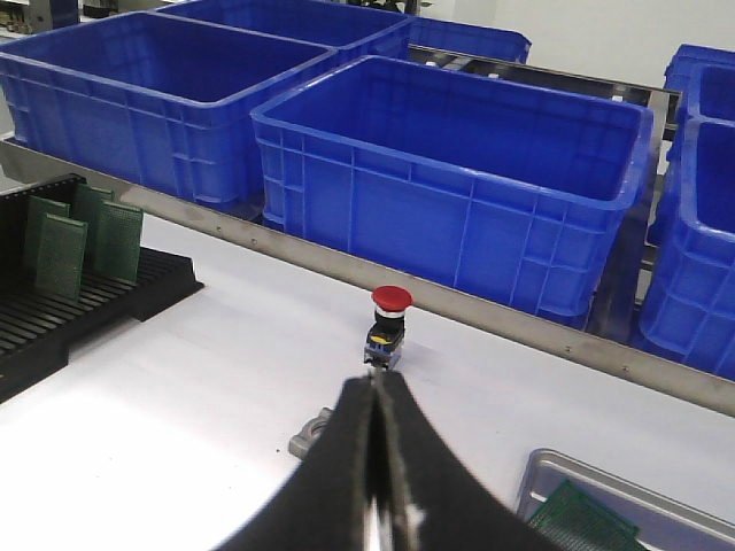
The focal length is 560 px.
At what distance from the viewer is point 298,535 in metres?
0.064

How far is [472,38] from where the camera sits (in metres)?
2.146

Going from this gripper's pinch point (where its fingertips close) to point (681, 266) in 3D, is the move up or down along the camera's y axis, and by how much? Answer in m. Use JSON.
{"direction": "up", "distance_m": 0.028}

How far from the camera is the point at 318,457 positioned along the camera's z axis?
82 millimetres

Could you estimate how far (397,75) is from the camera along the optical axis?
874 millimetres

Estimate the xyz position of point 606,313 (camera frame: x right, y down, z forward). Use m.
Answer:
(0.265, 0.056, 0.620)

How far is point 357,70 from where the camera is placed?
2.825 feet

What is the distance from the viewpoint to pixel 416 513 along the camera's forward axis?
0.068 meters

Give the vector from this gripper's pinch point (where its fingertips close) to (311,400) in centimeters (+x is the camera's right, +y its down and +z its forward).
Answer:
(-5.0, 9.1, 39.0)

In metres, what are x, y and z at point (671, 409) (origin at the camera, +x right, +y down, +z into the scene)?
(0.298, 0.142, 0.553)

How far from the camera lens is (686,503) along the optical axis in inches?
17.68

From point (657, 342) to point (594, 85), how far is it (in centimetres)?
97.6

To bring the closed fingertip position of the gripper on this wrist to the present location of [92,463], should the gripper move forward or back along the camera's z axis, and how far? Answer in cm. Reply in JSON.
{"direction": "forward", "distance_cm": 30.4}

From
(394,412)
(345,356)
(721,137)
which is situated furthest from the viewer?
(721,137)

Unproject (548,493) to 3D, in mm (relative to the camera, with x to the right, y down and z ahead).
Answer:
(143, 178, 441)

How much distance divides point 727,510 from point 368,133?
2.248 ft

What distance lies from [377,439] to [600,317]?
1.914ft

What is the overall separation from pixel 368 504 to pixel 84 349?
0.527m

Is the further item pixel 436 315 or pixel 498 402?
pixel 436 315

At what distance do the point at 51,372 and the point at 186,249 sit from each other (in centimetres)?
26.2

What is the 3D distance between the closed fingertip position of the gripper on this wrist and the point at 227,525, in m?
0.323

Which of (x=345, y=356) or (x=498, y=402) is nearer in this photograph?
(x=498, y=402)

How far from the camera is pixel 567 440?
49.8cm

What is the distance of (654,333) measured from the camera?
0.571m

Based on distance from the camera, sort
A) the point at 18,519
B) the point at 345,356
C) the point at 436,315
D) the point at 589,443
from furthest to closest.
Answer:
the point at 436,315, the point at 345,356, the point at 589,443, the point at 18,519

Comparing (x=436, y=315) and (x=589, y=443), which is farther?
(x=436, y=315)

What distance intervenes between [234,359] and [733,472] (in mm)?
450
